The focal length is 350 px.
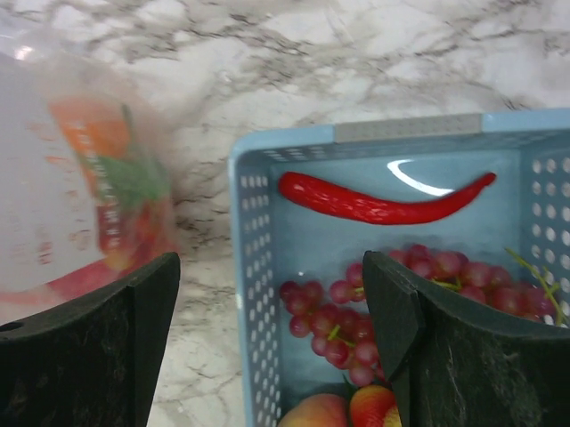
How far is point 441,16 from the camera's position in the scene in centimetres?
26.0

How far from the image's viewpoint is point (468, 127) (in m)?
0.19

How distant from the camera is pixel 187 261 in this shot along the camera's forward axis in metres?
0.32

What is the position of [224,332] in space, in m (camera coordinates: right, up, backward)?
(-0.056, -0.106, -0.316)

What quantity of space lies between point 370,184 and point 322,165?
41 millimetres

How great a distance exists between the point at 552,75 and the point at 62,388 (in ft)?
1.08

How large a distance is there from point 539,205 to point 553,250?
3.2 cm

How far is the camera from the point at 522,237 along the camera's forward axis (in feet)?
0.85

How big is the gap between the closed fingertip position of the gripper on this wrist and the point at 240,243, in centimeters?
7.1

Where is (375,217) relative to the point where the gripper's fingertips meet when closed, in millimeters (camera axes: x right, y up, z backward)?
(73, 16, -112)

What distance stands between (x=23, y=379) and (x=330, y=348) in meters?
0.22

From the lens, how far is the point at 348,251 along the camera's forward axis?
0.29 meters

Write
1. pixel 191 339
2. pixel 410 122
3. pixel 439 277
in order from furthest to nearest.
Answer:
pixel 191 339, pixel 439 277, pixel 410 122

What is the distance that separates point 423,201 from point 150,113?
0.24 m

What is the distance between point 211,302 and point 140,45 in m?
0.23

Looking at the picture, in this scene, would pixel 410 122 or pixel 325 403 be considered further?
pixel 325 403

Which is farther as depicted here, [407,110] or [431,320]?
[407,110]

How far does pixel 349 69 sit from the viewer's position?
275mm

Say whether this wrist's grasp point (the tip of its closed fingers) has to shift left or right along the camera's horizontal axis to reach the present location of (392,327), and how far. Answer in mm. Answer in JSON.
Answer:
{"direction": "right", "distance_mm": 40}

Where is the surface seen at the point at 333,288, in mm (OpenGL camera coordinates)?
(35, -56, -265)

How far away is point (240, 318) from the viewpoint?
220 mm

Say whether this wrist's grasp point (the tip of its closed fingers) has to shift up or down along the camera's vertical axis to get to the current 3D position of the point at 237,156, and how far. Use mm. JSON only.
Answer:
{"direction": "up", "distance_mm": 54}

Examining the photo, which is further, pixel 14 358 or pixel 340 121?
pixel 340 121

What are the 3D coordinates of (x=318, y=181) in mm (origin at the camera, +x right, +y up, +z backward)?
(24, 25, -265)

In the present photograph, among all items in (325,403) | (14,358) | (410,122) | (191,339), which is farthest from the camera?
(191,339)

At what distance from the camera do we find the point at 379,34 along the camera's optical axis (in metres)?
0.27

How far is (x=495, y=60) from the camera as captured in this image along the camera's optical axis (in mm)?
257
